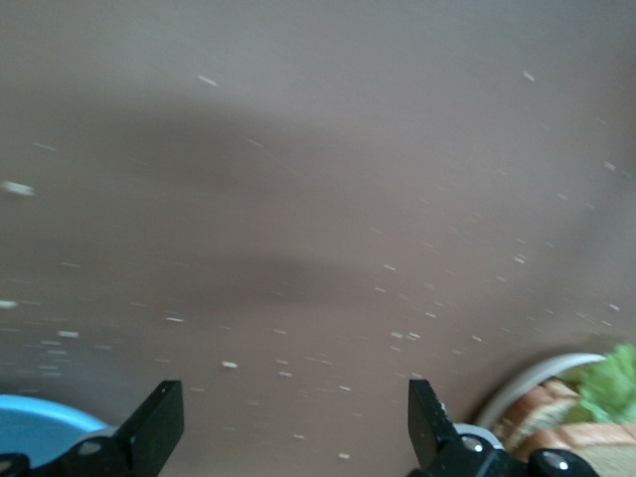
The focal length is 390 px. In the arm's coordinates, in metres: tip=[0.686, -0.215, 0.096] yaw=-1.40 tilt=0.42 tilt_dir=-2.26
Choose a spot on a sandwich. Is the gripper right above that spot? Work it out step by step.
Sandwich: at (556, 416)
Going straight down, the gripper lands at: (261, 277)
Gap right in the picture: about 0.240 m
Gap up in the picture: about -0.155 m
Picture right, in the arm's axes = (cos(yaw), sin(yaw)) = (cos(-1.40), sin(-1.40)) = (0.170, -0.985)
Picture up, in the arm's axes = (-sin(yaw), cos(yaw)) = (0.985, 0.170)
Move = gap right * picture right + gap up * picture up = 0.240 * (0.170, -0.985) + (-0.155) * (0.985, 0.170) = (-0.112, -0.263) m
Goal = tip + move = (0.686, -0.215) + (-0.112, -0.263) = (0.574, -0.478) m
Distance to move = sqrt((-0.112)^2 + (-0.263)^2) = 0.286 m
Lined up (within 0.02 m)? 0.286 >= 0.02, so no
